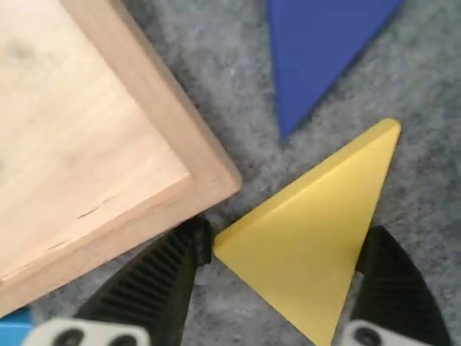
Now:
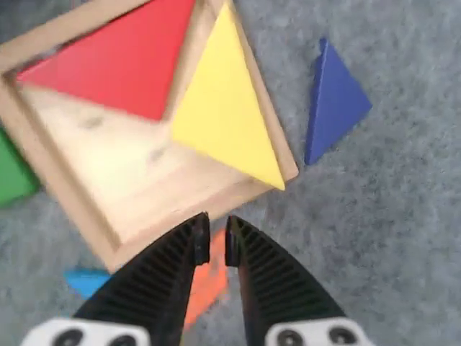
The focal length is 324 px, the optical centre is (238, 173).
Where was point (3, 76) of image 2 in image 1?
out of view
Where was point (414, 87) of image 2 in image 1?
out of view
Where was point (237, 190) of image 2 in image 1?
[158, 197]
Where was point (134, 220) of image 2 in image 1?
[18, 252]
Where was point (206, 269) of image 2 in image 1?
hidden
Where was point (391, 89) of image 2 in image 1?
out of view
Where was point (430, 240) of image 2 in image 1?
out of view
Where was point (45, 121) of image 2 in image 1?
out of view
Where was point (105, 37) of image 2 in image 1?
out of view
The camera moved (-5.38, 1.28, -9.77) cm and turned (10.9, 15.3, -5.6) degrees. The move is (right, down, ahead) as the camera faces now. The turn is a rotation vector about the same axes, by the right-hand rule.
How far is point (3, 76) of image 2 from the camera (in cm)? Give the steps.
Same point in image 1: out of view, so can't triangulate
Depth: about 15.2 cm
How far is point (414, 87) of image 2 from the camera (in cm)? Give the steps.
Same point in image 1: out of view, so can't triangulate
Depth: about 19.4 cm
